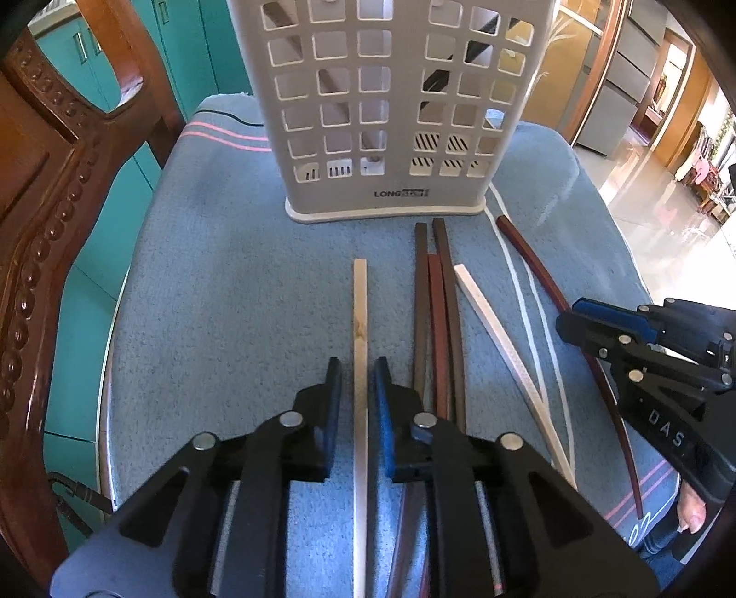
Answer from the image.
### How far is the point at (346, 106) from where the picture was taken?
Approximately 10.4 centimetres.

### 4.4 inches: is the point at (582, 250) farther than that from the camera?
Yes

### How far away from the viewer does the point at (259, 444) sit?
6.7 centimetres, roughly.

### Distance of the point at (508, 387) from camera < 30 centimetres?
Yes

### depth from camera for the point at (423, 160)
About 13.7 centimetres from the camera.

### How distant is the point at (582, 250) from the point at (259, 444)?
It comes to 22.4 centimetres.

